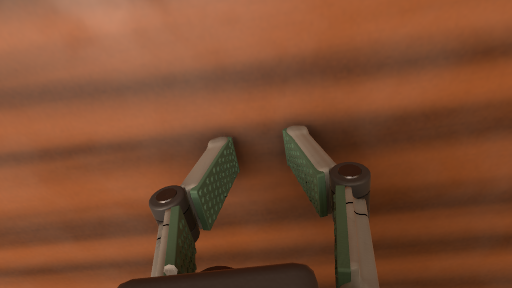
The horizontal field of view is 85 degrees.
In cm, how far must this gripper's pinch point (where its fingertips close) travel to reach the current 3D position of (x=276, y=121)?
2.3

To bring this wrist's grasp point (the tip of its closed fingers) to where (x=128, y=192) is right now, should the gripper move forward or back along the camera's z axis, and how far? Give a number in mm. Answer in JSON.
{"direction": "forward", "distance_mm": 27}

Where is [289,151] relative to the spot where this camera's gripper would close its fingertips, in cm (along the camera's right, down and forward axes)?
(1.6, -0.4, -0.4)

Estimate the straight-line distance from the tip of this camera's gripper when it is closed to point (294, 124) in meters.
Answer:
0.027

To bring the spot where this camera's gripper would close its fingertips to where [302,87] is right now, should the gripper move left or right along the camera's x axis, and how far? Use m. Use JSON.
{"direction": "right", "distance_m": 0.022}

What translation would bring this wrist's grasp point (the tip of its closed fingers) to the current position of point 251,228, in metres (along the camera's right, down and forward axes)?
(-0.006, 0.052, 0.041)

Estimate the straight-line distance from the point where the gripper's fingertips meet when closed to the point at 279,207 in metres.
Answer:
0.049

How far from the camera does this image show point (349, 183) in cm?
10.6

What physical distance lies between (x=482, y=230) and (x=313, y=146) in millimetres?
157

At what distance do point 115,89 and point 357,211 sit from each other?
0.441 ft

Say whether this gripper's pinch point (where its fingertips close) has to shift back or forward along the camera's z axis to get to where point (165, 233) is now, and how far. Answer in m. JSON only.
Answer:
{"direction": "back", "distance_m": 0.057}

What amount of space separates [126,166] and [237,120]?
0.077m

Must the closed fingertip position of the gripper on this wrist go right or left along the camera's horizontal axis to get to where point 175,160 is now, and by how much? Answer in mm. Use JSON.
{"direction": "left", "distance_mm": 52}

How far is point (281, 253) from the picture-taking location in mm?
211

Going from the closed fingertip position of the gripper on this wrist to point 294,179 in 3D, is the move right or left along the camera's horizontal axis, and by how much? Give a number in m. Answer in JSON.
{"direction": "right", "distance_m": 0.022}

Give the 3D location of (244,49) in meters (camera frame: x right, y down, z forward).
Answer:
(-0.006, -0.047, 0.140)

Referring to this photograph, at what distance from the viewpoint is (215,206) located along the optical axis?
0.138 meters

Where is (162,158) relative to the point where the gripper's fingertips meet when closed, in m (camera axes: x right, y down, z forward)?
(-0.060, 0.001, 0.014)

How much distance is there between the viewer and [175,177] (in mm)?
178

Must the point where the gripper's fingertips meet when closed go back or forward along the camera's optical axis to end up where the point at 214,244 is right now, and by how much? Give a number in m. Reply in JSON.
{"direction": "forward", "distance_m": 0.049}
